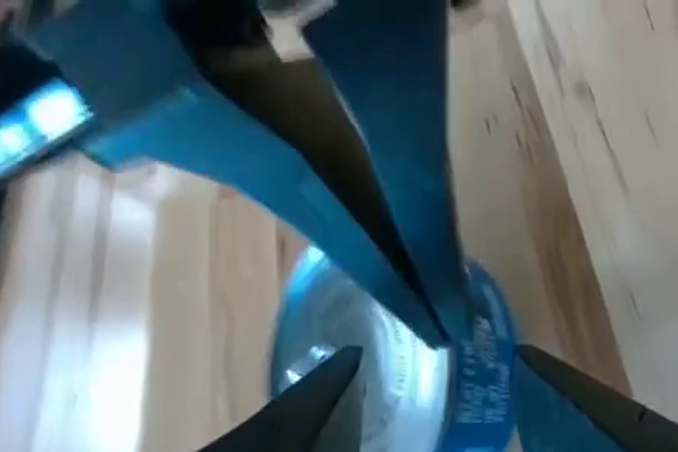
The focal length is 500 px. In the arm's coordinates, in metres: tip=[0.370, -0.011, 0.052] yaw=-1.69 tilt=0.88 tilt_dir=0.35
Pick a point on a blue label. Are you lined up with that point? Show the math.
Blue label: at (479, 404)
Going straight down, the gripper lands at: (468, 382)
Error right in the image ≈ -0.001 m
Error up in the image ≈ -0.004 m
Image right, in the arm's axes = (cos(yaw), sin(yaw)) = (cos(-1.69), sin(-1.69)) = (-0.119, -0.993)
Image up, in the arm's axes = (-sin(yaw), cos(yaw)) = (0.993, -0.119)
Move = error right · image right + error up · image up = -0.001 · (-0.119, -0.993) + (-0.004) · (0.993, -0.119) = (-0.004, 0.001) m
New position = tip + move = (0.370, -0.011) + (-0.004, 0.001) = (0.366, -0.010) m
Distance to move = √((-0.004)² + 0.001²) = 0.004 m
Lined up (within 0.02 m)? 0.004 < 0.02, so yes
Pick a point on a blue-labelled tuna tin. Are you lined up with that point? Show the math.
Blue-labelled tuna tin: at (437, 397)
Going straight down, the gripper lands at: (468, 382)
Error right in the image ≈ -0.008 m
Error up in the image ≈ -0.003 m
Image right, in the arm's axes = (cos(yaw), sin(yaw)) = (cos(-1.69), sin(-1.69)) = (-0.119, -0.993)
Image up, in the arm's axes = (-sin(yaw), cos(yaw)) = (0.993, -0.119)
Move = error right · image right + error up · image up = -0.008 · (-0.119, -0.993) + (-0.003) · (0.993, -0.119) = (-0.002, 0.008) m
New position = tip + move = (0.370, -0.011) + (-0.002, 0.008) = (0.368, -0.003) m
Distance to move = √((-0.002)² + 0.008²) = 0.008 m
Lined up (within 0.02 m)? 0.008 < 0.02, so yes
